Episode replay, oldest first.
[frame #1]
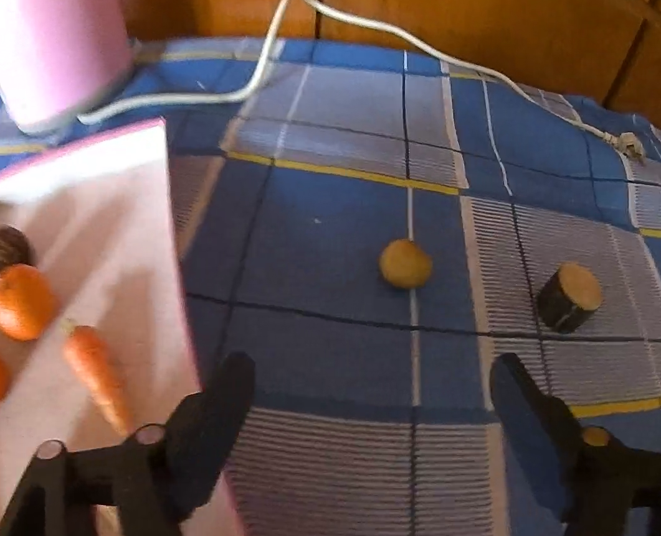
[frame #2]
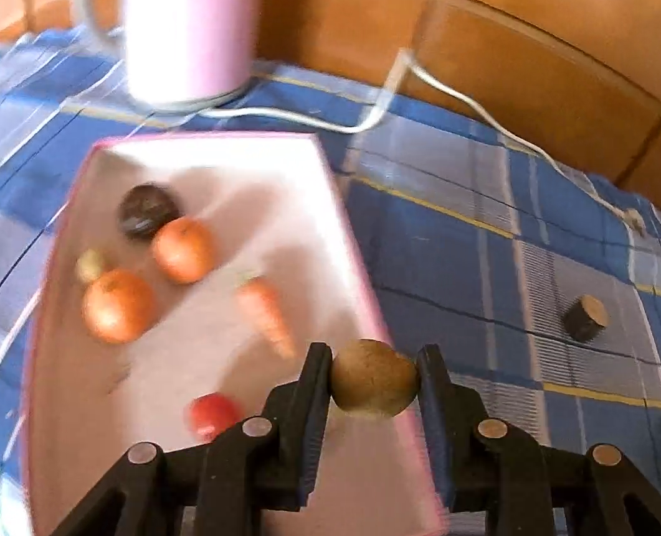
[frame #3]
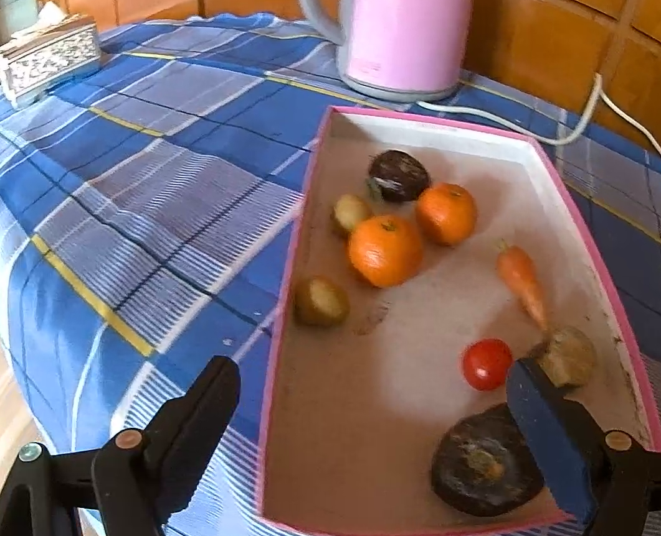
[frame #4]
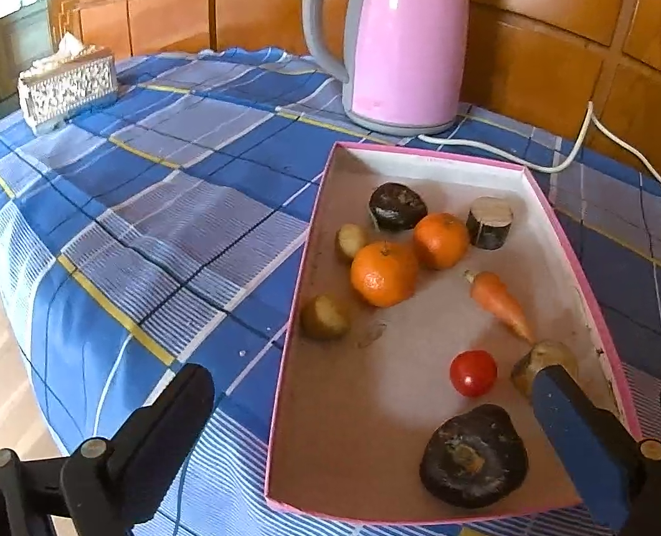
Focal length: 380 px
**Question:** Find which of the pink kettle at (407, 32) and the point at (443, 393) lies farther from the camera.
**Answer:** the pink kettle at (407, 32)

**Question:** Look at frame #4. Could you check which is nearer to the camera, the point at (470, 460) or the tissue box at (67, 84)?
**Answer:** the point at (470, 460)

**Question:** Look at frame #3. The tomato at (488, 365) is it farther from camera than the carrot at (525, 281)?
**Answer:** no

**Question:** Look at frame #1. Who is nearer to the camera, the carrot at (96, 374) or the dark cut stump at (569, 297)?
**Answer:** the carrot

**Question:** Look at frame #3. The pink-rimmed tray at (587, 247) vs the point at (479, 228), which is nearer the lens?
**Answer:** the pink-rimmed tray at (587, 247)

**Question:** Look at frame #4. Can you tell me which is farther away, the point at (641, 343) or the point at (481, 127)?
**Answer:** the point at (481, 127)

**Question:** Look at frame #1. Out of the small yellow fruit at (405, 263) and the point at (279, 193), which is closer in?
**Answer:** the small yellow fruit at (405, 263)

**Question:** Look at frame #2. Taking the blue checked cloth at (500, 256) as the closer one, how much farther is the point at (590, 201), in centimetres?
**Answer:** 6.0 centimeters

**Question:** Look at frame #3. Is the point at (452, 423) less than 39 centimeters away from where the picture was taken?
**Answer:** yes

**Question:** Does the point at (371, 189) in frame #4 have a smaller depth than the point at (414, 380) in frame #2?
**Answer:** no

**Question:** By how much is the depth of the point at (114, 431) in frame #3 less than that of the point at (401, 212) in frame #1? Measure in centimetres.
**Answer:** 7.3 centimeters

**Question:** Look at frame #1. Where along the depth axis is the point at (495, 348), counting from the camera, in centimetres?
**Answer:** 18.6 centimeters

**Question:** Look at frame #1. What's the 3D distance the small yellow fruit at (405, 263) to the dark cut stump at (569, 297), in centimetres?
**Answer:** 9.3 centimeters

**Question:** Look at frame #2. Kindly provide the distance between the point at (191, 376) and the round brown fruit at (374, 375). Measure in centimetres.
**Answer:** 12.6 centimeters

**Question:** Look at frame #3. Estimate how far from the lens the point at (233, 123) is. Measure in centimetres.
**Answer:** 33.5 centimeters

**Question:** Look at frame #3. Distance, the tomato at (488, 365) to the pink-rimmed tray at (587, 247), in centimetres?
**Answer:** 12.1 centimeters

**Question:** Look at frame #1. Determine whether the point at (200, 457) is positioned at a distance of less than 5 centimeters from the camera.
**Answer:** no

